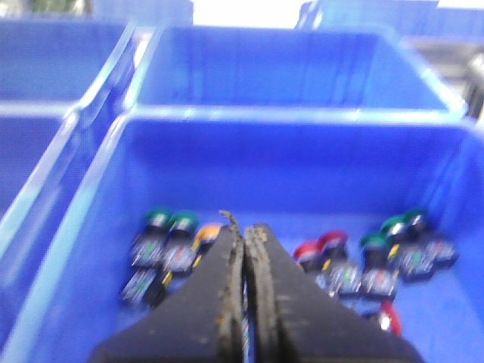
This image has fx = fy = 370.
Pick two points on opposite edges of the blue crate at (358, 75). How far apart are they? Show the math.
True span ≈ 43.1 cm
Edge pixels: (137, 70), (436, 76)
Apparent span = √((436 - 137)² + (76 - 70)²) = 299 px
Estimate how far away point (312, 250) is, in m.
0.44
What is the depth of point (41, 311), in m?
0.24
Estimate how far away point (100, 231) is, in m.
0.34
